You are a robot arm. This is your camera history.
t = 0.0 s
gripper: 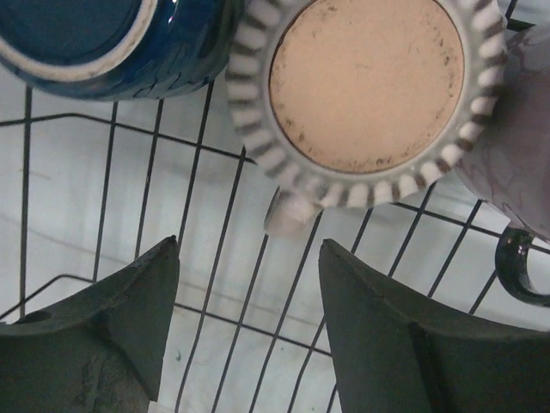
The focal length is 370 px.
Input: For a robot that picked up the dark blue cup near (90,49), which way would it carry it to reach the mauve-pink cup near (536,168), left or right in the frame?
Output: Right.
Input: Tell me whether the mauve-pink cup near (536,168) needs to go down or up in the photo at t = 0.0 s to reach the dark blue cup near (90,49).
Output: Up.
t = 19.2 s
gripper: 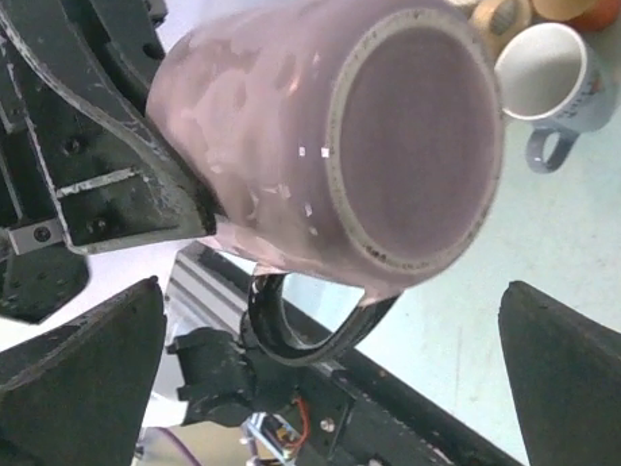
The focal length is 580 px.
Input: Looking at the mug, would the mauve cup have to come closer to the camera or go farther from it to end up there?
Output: Farther.
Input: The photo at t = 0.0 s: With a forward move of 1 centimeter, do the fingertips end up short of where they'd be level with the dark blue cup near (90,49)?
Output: Yes.
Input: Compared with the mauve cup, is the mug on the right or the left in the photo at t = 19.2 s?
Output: Right.
